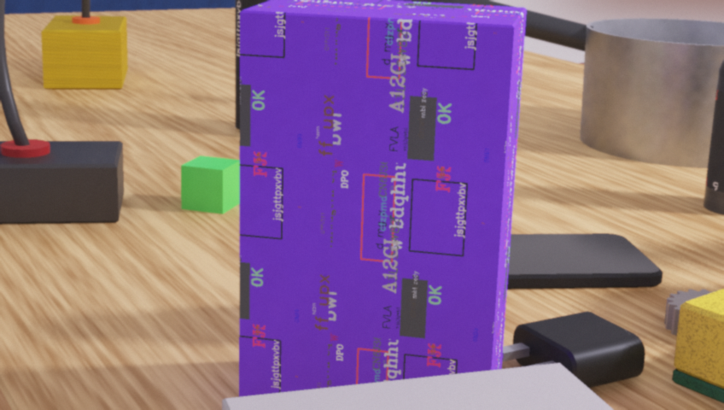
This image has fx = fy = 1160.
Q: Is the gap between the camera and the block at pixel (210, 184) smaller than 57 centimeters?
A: no
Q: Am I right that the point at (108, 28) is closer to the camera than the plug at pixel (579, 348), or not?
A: no
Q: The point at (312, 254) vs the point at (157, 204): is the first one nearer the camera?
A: yes
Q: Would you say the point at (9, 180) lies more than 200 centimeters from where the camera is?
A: no
